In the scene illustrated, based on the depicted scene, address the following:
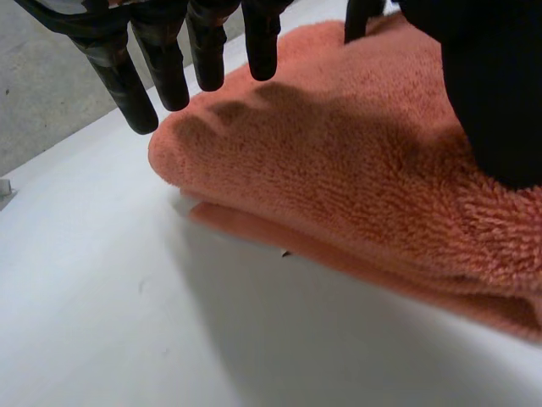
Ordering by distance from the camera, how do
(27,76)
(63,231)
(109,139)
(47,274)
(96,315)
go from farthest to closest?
(27,76) > (109,139) > (63,231) > (47,274) > (96,315)

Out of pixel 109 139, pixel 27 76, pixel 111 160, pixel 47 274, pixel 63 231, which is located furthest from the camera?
pixel 27 76

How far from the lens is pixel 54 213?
0.302 meters

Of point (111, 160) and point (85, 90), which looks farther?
point (85, 90)

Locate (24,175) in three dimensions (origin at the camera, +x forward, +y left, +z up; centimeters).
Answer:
(47.3, 35.5, 4.4)

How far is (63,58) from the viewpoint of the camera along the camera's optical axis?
53.6cm

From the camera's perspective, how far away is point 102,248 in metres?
0.223

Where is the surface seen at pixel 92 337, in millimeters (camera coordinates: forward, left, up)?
(165, 89, -66)

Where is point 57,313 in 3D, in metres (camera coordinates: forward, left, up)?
(0.189, 0.123, -0.061)

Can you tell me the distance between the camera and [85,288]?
0.646ft

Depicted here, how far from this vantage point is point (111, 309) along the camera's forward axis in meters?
0.175

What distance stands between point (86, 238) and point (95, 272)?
0.048 meters

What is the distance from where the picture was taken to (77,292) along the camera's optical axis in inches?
7.74

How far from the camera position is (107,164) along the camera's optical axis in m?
0.352

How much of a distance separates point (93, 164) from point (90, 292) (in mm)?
228

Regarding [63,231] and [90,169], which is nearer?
[63,231]

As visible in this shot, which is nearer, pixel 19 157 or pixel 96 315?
pixel 96 315

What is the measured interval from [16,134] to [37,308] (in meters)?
0.476

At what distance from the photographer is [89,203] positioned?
0.943 ft

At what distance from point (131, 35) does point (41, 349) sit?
55.9cm

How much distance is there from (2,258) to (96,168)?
0.406ft

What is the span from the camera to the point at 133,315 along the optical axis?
166mm
